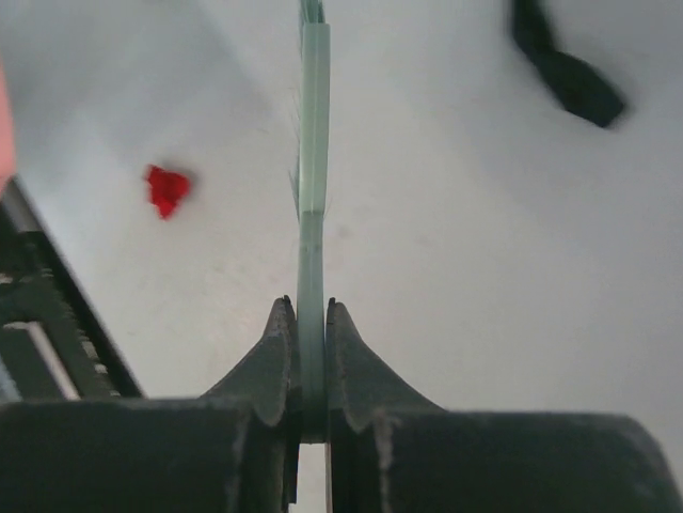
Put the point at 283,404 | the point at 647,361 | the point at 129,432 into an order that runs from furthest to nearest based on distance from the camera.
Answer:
1. the point at 647,361
2. the point at 283,404
3. the point at 129,432

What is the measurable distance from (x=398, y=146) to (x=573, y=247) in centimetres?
15.9

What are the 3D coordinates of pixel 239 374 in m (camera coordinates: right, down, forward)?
(-0.019, 0.022, 0.086)

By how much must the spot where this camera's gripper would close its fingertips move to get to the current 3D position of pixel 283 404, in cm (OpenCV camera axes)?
(-0.1, 0.6, -7.8)

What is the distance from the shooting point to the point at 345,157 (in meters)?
0.402

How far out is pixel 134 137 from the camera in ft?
1.490

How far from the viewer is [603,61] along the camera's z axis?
13.82 inches

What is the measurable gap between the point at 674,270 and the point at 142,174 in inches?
18.38

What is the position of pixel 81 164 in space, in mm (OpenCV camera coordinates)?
(-275, -98, 472)

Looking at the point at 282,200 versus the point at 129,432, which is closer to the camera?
the point at 129,432

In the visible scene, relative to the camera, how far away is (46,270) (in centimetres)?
48.7

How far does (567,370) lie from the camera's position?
36.6cm

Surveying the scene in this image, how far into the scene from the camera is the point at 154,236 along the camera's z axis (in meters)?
0.453

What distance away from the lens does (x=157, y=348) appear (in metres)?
0.458

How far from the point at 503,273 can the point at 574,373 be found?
9.4 cm

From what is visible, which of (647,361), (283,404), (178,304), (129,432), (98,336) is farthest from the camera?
(98,336)

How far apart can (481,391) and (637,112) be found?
9.56 inches

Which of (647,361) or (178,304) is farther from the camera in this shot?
(178,304)

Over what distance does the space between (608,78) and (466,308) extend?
20.3cm

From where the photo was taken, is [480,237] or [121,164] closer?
[480,237]

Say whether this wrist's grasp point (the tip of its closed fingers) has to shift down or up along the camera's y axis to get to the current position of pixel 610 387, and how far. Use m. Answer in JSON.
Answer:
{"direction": "down", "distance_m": 0.083}

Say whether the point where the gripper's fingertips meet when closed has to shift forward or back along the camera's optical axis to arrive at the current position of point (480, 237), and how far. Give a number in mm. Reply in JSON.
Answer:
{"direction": "forward", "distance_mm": 228}

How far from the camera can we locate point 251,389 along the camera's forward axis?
0.257 ft

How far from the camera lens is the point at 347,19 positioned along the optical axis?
1.302ft

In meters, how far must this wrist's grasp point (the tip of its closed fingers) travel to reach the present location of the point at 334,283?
0.260

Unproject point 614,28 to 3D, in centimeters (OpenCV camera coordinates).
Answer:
(20.2, -16.9, 34.8)

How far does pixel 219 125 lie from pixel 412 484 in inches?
17.33
